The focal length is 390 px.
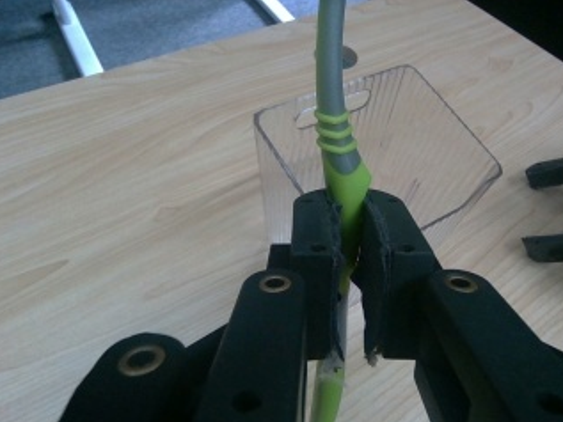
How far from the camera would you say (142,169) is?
0.33 meters

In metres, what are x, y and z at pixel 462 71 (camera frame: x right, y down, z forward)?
(0.207, -0.160, 0.426)

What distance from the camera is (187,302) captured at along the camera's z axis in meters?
0.27

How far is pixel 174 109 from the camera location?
0.37m

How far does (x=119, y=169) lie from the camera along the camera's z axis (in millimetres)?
329

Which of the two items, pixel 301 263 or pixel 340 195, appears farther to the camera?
pixel 340 195

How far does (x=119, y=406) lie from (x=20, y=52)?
1.69 m

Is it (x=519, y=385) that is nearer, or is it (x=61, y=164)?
(x=519, y=385)

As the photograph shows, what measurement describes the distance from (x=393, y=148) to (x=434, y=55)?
9.23 inches

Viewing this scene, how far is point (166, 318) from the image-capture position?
25.9 cm

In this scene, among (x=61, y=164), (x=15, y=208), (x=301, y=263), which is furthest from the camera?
(x=61, y=164)

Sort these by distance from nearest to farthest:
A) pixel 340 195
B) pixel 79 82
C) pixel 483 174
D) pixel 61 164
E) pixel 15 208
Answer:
pixel 340 195 → pixel 483 174 → pixel 15 208 → pixel 61 164 → pixel 79 82

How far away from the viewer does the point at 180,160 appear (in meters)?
0.34

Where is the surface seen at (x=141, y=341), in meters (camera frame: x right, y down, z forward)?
(-0.022, 0.021, 0.062)

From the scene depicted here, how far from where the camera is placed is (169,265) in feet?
0.92

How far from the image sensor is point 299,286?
0.236 feet

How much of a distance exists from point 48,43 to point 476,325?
5.611ft

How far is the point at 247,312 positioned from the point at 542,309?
11.33 inches

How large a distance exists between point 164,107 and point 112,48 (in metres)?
1.21

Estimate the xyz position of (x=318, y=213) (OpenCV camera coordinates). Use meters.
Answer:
(0.009, 0.001, 0.095)

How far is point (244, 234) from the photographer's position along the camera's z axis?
297 mm

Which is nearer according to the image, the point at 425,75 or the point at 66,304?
the point at 66,304

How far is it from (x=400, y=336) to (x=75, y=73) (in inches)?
59.53
